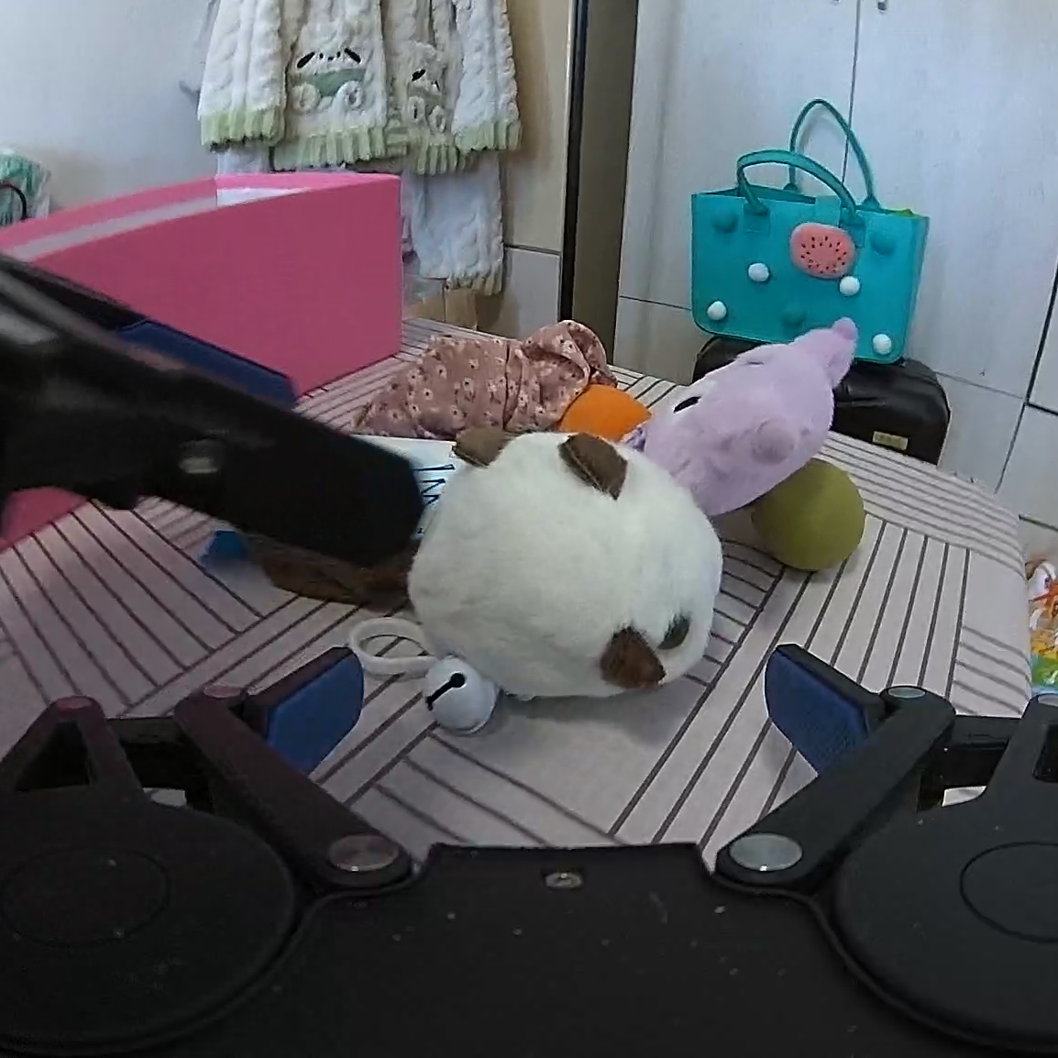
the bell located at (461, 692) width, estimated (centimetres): 2.0
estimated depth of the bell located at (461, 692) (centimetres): 16.7
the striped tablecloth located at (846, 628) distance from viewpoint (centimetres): 21.8
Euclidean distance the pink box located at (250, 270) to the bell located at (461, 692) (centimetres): 23.9
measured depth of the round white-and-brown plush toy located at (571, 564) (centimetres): 15.0
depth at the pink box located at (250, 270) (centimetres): 29.3
